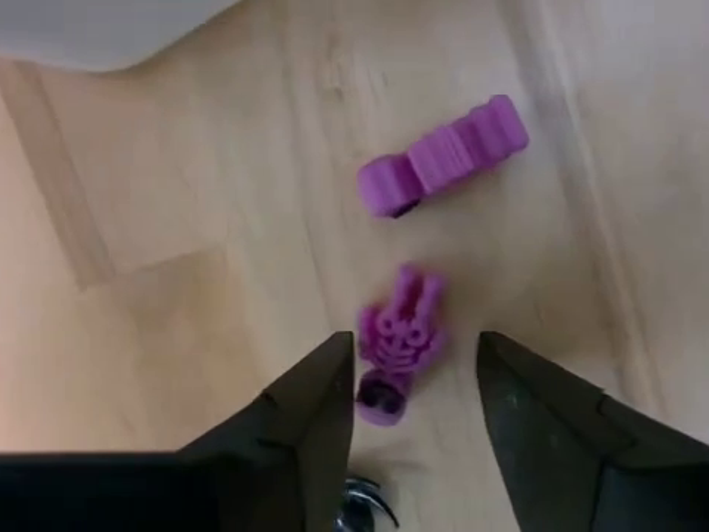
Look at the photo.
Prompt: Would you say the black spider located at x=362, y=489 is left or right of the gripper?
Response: left

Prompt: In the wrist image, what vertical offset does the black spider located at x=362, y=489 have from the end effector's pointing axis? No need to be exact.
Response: down 3 cm

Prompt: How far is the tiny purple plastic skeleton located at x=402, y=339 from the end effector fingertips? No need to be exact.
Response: 1 cm

